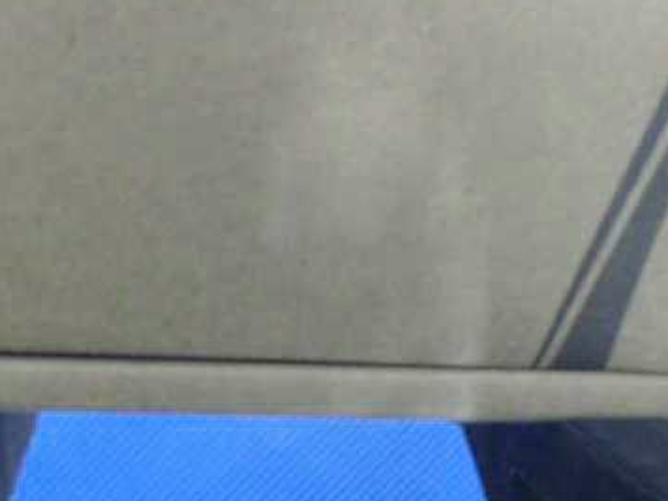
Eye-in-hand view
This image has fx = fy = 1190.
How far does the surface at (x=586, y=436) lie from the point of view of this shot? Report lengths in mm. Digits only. 110
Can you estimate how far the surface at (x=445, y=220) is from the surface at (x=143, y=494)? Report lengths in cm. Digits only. 11.1
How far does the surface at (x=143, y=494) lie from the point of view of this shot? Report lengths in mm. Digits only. 195
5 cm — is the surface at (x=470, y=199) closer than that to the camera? No.
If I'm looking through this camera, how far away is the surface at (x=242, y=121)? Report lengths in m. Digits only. 0.116
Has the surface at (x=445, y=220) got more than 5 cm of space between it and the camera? Yes.
